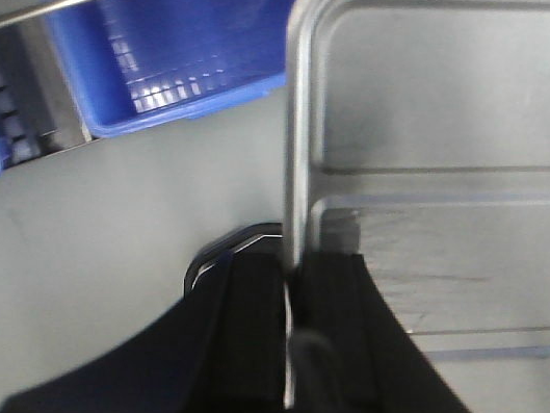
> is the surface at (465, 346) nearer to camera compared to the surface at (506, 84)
no
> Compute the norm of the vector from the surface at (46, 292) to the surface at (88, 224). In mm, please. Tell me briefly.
Going straight from the surface at (46, 292) to the surface at (88, 224) covers 142 millimetres.
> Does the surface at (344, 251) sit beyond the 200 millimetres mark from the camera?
no
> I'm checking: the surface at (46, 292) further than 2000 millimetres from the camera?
no
